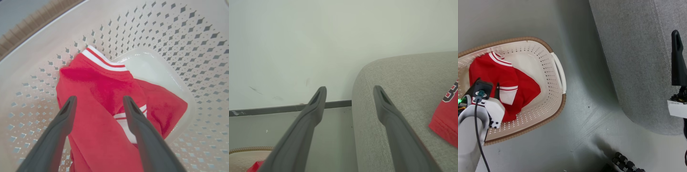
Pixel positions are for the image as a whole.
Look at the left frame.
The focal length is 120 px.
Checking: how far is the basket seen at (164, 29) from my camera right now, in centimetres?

17.5 cm.

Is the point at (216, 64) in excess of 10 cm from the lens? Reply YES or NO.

YES.

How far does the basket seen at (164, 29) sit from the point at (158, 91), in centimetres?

9.6 cm.

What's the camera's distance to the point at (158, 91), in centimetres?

20.1 cm.

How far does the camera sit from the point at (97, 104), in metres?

0.132 m.

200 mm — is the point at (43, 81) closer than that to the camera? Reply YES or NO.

YES.

